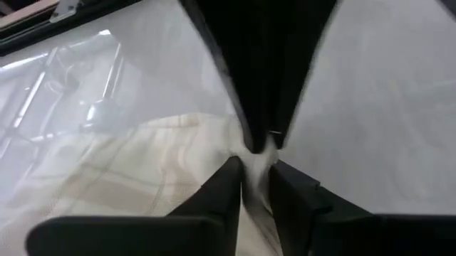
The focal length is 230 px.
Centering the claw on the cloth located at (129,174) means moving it 3.6in to the left and 1.6in down.
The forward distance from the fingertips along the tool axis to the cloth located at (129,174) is 2.5in.
